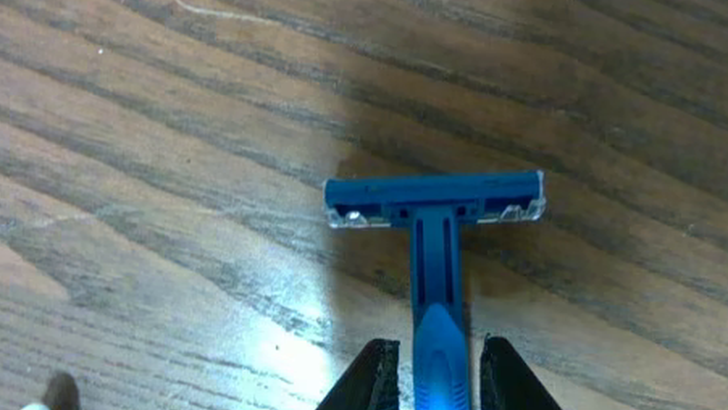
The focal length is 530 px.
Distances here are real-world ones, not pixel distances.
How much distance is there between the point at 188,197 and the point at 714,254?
113 mm

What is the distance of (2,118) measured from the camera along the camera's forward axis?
0.398 ft

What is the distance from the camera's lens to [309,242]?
11.5cm

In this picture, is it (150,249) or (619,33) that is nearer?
(619,33)

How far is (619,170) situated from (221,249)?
86 mm

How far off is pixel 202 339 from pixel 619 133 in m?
0.100

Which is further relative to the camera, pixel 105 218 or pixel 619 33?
pixel 105 218

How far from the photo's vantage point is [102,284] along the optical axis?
124 mm

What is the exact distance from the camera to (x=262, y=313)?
0.119 metres

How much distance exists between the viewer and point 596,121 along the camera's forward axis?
0.102 m

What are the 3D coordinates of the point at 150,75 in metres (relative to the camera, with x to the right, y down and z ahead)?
(-0.044, -0.028, 0.115)

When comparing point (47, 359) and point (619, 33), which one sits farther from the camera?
point (47, 359)

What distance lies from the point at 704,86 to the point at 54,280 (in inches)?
5.74

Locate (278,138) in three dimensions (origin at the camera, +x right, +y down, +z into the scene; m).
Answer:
(-0.018, -0.014, 0.113)

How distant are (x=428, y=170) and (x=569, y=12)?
0.140 ft

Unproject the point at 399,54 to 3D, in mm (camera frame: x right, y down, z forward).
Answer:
(7, -31, 106)

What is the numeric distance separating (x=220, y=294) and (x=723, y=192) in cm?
10.9

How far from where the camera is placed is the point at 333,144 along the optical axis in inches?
4.37

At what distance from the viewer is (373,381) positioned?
79 millimetres

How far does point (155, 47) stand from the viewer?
0.373ft

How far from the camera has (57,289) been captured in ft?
0.412
